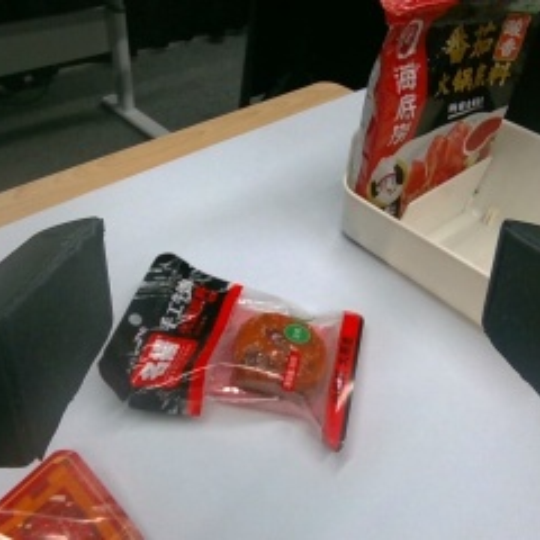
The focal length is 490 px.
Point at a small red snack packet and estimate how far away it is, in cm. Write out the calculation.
Position in the image: (212, 340)
Edge pixels: (121, 324), (354, 373)
Apparent size = √((354 - 121)² + (373 - 324)²) = 238 px
True size ≈ 15.1 cm
Depth = focal length × true size / apparent size = 490 × 15.1 / 238 = 31.1 cm
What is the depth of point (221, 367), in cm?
29.0
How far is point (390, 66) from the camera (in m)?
0.321
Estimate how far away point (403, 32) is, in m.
0.308
